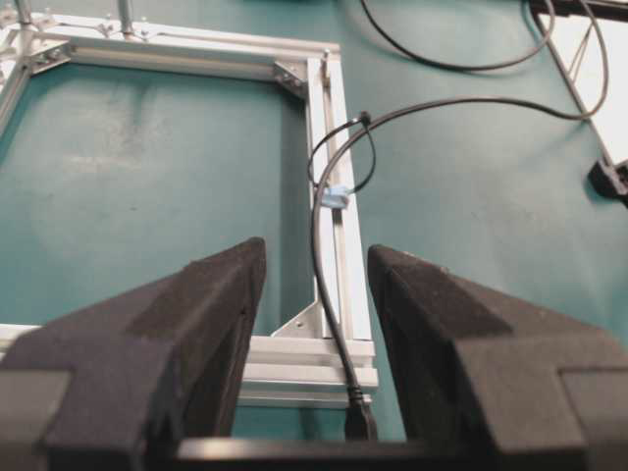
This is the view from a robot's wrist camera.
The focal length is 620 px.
How far is point <259, 63> to point <402, 178>?
A. 37.2cm
B. 17.3cm
Answer:
B
Estimate the true distance between point <47, 340> and point <373, 202>.
A. 42.4cm
B. 10.0cm
C. 26.3cm
D. 16.2cm
Answer:
A
Estimate the real-world distance between point <528, 316> and point <242, 174>.
A. 65.6cm
B. 41.9cm
C. 26.8cm
D. 102.6cm
Answer:
B
Between point <259, 63> and point <47, 340>, which is further from where the shot was taken?
A. point <259, 63>
B. point <47, 340>
Answer:
A
Report the depth value at point <402, 178>.
A. 51.7cm
B. 24.0cm
Answer:
A
Need depth of point <242, 174> from the camera.
A. 79.3cm
B. 31.0cm
C. 49.6cm
Answer:
C
Are the camera and point <373, 202> separated by more than 20cm?
A. No
B. Yes
Answer:
B
So which is further, point <57, 183> or point <528, 316>?
A. point <57, 183>
B. point <528, 316>
Answer:
A
